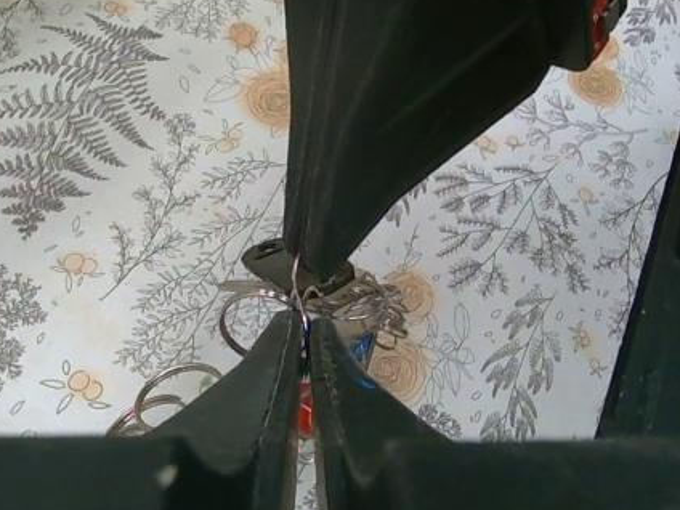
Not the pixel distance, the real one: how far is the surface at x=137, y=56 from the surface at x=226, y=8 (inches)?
2.8 inches
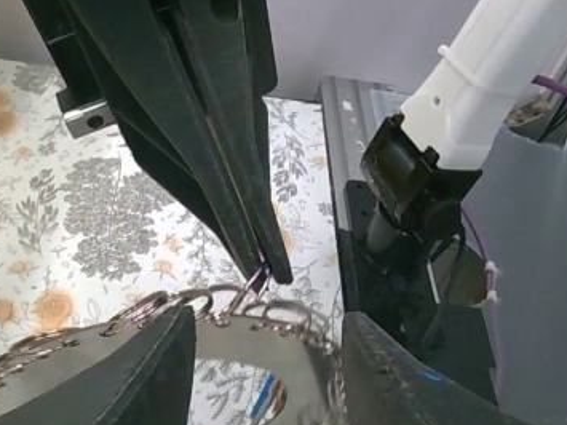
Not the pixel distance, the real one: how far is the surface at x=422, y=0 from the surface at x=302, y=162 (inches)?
9.5 inches
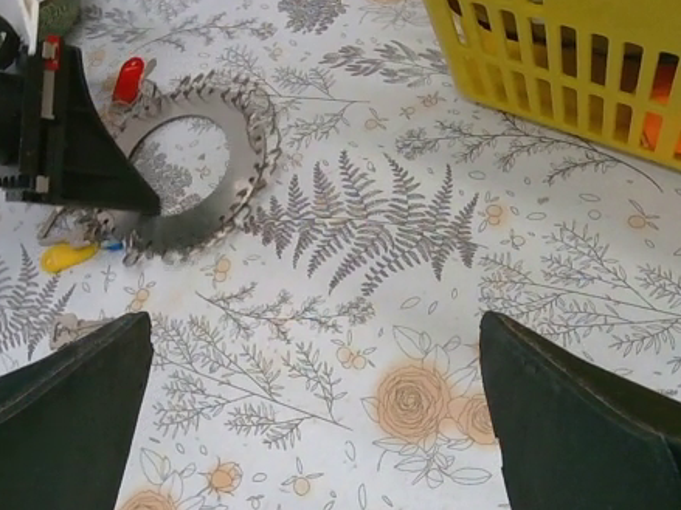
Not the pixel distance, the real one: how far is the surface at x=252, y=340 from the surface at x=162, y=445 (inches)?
3.3 inches
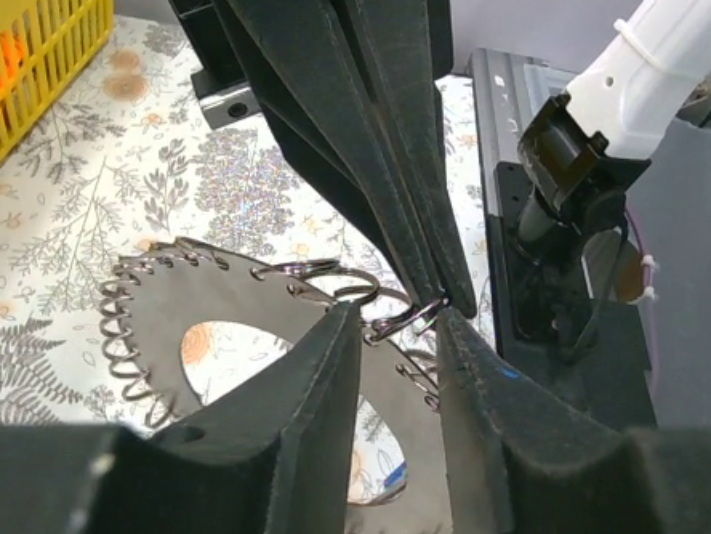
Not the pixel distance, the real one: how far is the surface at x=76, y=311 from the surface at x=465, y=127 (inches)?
15.8 inches
